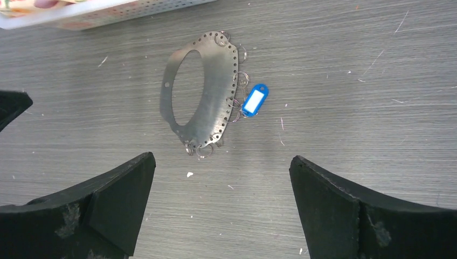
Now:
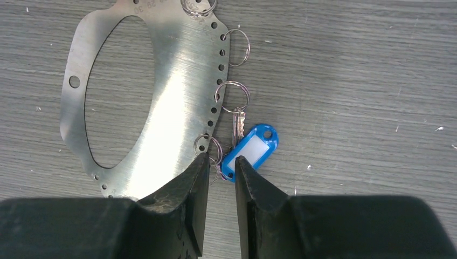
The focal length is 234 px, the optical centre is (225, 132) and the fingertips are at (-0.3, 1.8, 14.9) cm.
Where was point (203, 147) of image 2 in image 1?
[229, 105]
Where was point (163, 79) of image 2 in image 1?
[207, 75]
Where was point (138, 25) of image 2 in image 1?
[195, 53]
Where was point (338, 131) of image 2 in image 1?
[297, 84]
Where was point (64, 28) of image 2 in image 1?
[162, 61]
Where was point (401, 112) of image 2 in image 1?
[327, 68]
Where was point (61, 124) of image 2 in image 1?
[159, 106]
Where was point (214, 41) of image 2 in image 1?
[230, 54]
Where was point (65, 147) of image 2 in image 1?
[161, 118]
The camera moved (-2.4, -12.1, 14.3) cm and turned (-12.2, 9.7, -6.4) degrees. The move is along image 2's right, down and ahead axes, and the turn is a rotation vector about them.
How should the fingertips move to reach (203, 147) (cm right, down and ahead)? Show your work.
Match in image 1: (229, 105)
Lens distortion: small
Without the rotation = (229, 105) rotated by (12.2, -9.7, 6.4) degrees = (194, 50)
Shift in y = 50 - 147 = -97 px
Pixels from centre = 50 - 132 = -82 px
Depth = (focal length * move down - pixels from centre * move ahead) / shift = (234 * (-12.1) - (-82) * 14.3) / (-97) = (-2831.4 - (-1172.6)) / (-97) = -1658.8 / (-97) = 17.1 cm
Right of the camera = (x - centre x) * depth / focal length = (203 - 225) * 17.1 / 234 = -1.6 cm
Down from the camera = (y - centre y) * depth / focal length = (147 - 132) * 17.1 / 234 = 1.1 cm
From the fingertips = (right, down, depth) - fingertips = (-1.6, 1.1, 17.1) - (-0.3, 1.8, 14.9) = (-1.3, -0.7, 2.2) cm
Between the fingers? no
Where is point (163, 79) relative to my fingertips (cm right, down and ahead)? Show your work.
Match in image 1: (207, 75)
Lens distortion: small
Without the rotation = (207, 75) rotated by (12.2, -9.7, 6.4) degrees = (173, 12)
Shift in y = 12 - 79 = -67 px
Pixels from centre = 12 - 132 = -120 px
Depth = (focal length * move down - pixels from centre * move ahead) / shift = (234 * (-12.1) - (-120) * 14.3) / (-67) = (-2831.4 - (-1716)) / (-67) = -1115.4 / (-67) = 16.6 cm
Right of the camera = (x - centre x) * depth / focal length = (163 - 225) * 16.6 / 234 = -4.4 cm
Down from the camera = (y - centre y) * depth / focal length = (79 - 132) * 16.6 / 234 = -3.8 cm
From the fingertips = (right, down, depth) - fingertips = (-4.4, -3.8, 16.6) - (-0.3, 1.8, 14.9) = (-4.1, -5.6, 1.7) cm
Between the fingers? no
